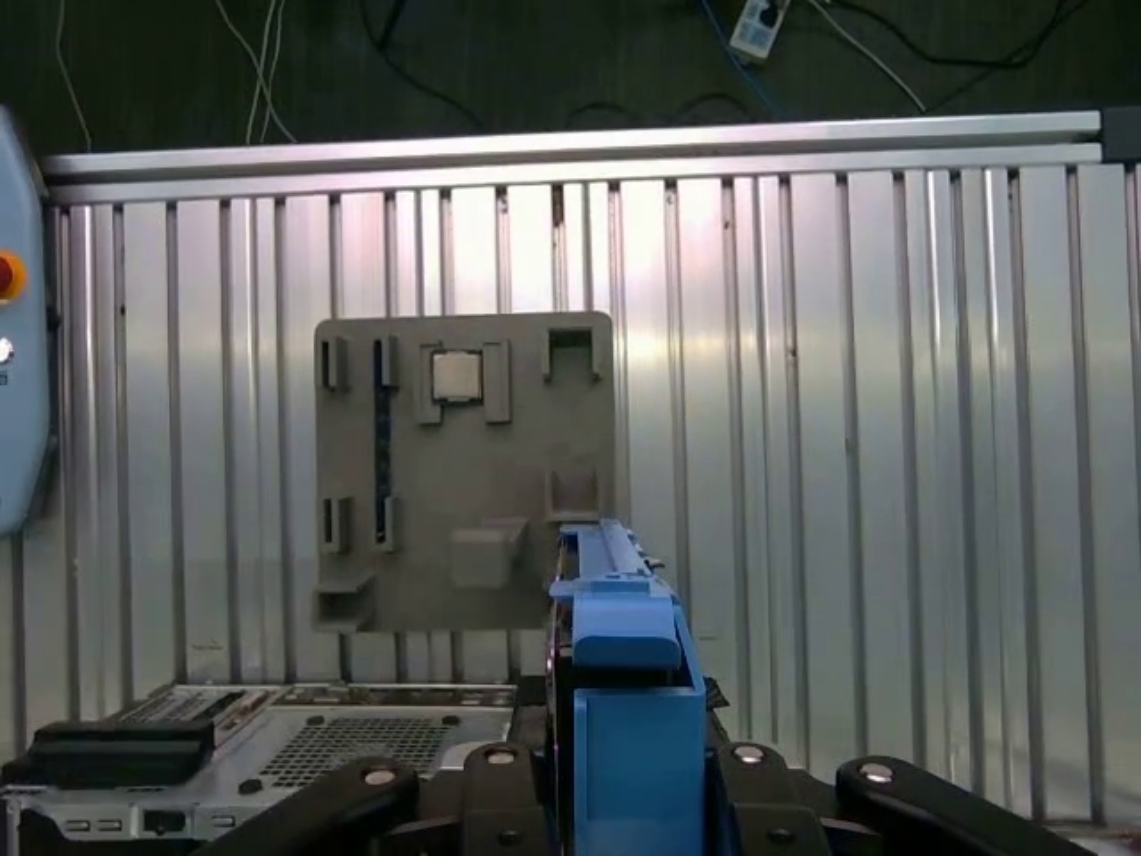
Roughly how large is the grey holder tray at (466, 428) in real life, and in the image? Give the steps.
Physical size ~ 21.4 cm
Edge pixels: (465, 318), (465, 628)
Size in the image = 628 - 318 = 310 px
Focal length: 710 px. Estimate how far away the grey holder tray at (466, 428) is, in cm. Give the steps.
Distance from the camera = focal length * physical size / size in the image = 710 * 21.4 / 310 = 49.0 cm
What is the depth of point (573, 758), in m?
0.117
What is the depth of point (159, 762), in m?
0.349
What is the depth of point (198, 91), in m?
1.380
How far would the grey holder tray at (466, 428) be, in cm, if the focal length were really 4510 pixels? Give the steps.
Distance from the camera = focal length * physical size / size in the image = 4510 * 21.4 / 310 = 311.3 cm
